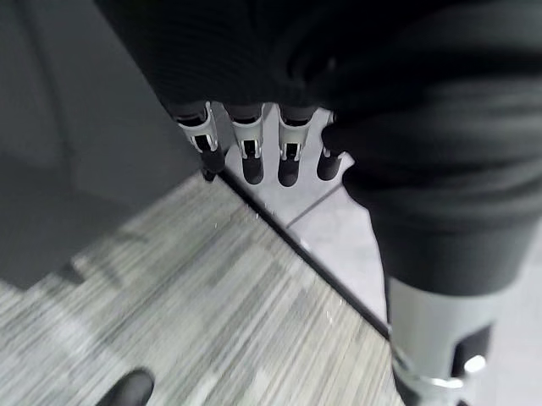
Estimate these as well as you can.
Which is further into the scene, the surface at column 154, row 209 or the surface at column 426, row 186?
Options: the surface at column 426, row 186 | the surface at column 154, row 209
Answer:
the surface at column 154, row 209
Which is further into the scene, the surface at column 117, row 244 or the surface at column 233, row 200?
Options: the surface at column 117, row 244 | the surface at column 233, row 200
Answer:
the surface at column 233, row 200
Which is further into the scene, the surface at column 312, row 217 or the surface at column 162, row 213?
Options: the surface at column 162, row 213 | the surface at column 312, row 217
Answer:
the surface at column 312, row 217
